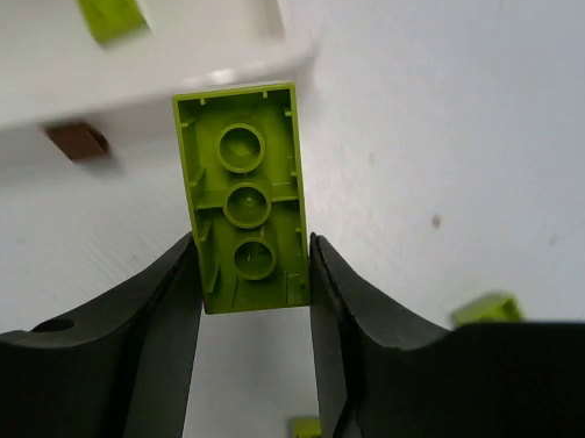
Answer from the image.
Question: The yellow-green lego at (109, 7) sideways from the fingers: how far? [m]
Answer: left 0.095m

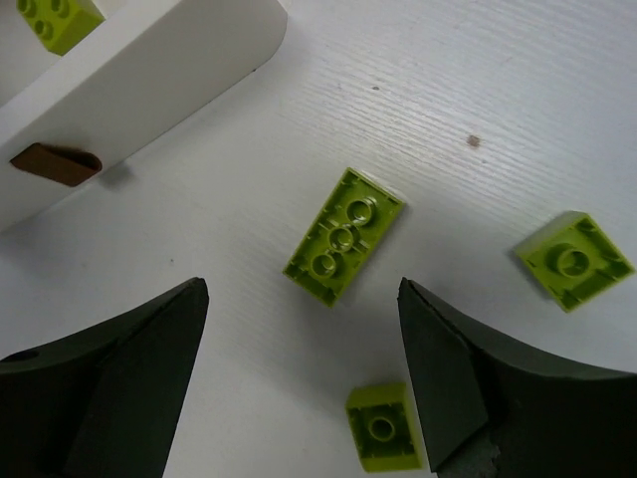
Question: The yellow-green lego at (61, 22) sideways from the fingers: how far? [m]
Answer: left 0.136m

